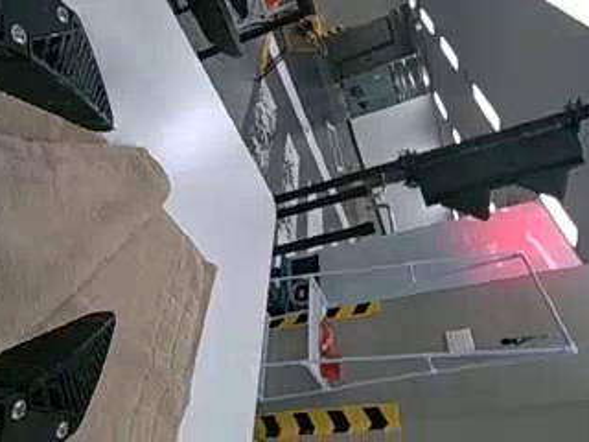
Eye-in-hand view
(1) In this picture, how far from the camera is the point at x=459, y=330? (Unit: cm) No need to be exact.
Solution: 216 cm
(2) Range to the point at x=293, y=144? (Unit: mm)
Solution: 4809 mm
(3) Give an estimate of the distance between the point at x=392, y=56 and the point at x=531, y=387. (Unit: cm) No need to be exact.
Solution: 603 cm
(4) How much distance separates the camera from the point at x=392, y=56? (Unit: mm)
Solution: 6736 mm
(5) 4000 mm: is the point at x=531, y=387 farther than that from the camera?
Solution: nope
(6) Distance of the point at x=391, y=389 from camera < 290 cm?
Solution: yep
